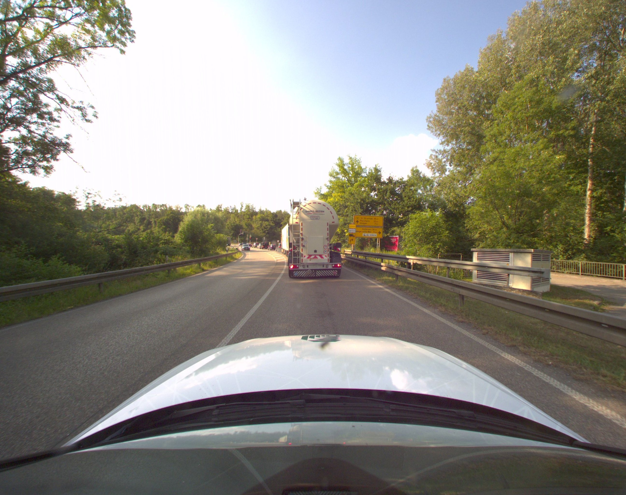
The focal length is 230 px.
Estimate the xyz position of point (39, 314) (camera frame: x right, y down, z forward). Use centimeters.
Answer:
(-636, 155, 536)

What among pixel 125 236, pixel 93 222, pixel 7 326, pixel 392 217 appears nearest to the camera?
pixel 7 326

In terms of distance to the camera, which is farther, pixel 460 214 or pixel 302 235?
pixel 460 214

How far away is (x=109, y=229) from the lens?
19906mm

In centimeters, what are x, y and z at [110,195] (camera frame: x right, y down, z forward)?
(-1838, -445, 2084)

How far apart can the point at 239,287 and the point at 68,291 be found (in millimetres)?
4721

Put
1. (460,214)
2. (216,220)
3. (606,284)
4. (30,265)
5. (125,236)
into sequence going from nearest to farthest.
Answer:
(30,265), (606,284), (125,236), (460,214), (216,220)

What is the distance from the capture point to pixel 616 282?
14.7 meters

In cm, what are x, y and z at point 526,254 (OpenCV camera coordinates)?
(819, 33, 916)

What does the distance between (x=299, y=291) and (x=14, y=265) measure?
10510mm

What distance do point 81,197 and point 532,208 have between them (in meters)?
32.1

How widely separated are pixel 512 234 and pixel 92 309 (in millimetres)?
16501

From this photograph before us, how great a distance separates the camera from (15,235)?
1165cm

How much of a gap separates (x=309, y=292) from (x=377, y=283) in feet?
10.2

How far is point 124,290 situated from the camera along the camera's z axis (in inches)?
315

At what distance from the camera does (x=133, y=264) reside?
63.3 ft

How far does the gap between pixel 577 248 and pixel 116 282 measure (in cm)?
3316

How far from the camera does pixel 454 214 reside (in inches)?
1278

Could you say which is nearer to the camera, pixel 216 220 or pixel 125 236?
pixel 125 236

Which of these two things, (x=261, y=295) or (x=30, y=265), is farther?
(x=30, y=265)

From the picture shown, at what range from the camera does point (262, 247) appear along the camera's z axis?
212ft

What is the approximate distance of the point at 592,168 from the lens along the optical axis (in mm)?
24530

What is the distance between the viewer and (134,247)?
66.3 ft
